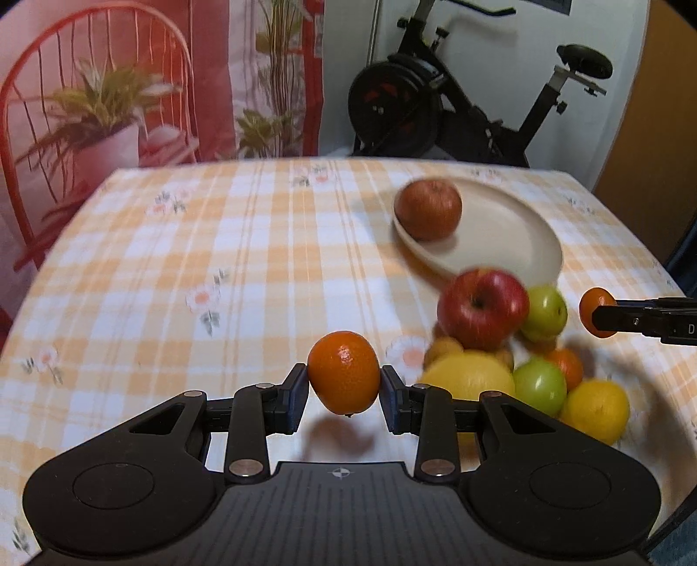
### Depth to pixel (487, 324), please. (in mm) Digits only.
204

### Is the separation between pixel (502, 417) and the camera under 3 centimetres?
no

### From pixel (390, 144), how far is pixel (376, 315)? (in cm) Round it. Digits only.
132

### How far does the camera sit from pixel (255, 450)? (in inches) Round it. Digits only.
3

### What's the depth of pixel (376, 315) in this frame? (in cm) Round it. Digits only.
26

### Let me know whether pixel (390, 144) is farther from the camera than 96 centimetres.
yes

